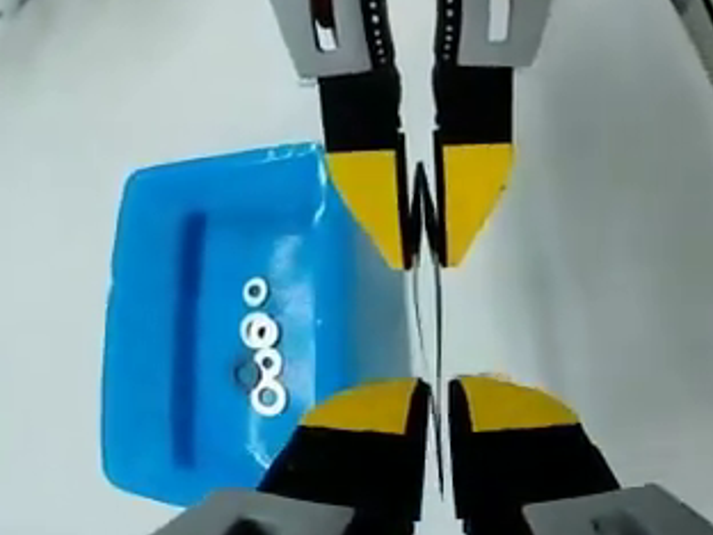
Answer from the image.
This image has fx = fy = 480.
Query: For this image, determine the depth of the blue container at (177, 321). Reply in plain English.
Result: The camera is 26.6 centimetres from the blue container at (177, 321).
Query: For this image, determine the depth of the spot at (218, 334). Reply in plain English.
Result: The camera is 26.1 centimetres from the spot at (218, 334).
Query: For this image, determine the depth of the spot at (355, 97). Reply in plain English.
Result: The camera is 12.9 centimetres from the spot at (355, 97).
